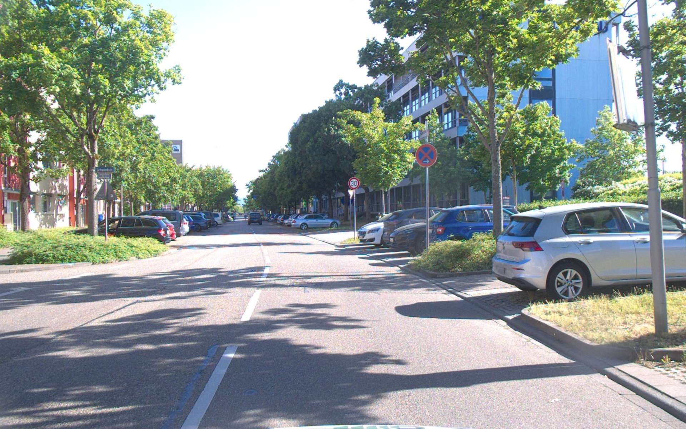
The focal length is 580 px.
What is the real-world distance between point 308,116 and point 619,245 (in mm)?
45726

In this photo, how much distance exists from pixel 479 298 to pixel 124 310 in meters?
5.94

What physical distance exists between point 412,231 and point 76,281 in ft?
33.9

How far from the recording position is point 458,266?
13.7m

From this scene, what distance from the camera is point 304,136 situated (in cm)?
5248

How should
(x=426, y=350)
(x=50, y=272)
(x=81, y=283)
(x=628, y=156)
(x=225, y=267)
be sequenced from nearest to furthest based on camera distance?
(x=426, y=350) → (x=81, y=283) → (x=225, y=267) → (x=50, y=272) → (x=628, y=156)

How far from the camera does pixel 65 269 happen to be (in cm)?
1788

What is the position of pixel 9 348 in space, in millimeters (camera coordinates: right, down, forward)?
(-4006, 1540, 6813)

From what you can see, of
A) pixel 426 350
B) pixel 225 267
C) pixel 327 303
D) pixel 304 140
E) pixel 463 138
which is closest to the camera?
pixel 426 350

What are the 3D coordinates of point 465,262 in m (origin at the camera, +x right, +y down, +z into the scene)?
(2.79, 1.17, 13.75)

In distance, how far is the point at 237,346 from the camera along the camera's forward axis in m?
6.52

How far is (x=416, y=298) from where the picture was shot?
10.4m

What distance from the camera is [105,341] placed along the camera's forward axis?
22.6 ft

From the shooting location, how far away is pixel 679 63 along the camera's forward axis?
14.2 metres

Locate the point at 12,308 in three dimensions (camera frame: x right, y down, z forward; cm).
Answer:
(-576, 159, 990)

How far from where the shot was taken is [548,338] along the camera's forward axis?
7.06 metres

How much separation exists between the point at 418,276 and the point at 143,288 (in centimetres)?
619

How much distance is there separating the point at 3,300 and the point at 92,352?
6.02 metres

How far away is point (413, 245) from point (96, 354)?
13.7 m

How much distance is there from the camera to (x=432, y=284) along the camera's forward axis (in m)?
12.3

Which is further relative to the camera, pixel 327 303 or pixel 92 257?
pixel 92 257

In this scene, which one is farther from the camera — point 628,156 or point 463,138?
point 463,138

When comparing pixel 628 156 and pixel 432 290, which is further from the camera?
pixel 628 156
